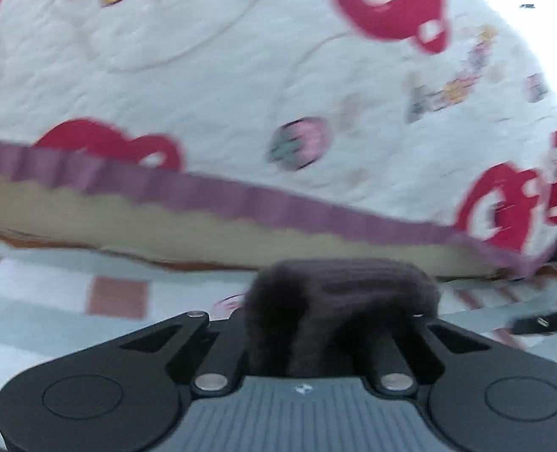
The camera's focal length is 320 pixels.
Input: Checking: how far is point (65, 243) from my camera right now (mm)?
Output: Depth: 330mm.
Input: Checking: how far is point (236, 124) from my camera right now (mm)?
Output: Depth: 332mm.
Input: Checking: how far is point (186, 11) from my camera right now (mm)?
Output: Depth: 262mm.
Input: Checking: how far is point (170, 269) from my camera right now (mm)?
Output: Depth: 371mm.
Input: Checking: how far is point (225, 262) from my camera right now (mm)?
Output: Depth: 409mm.
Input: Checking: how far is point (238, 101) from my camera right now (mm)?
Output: Depth: 321mm.
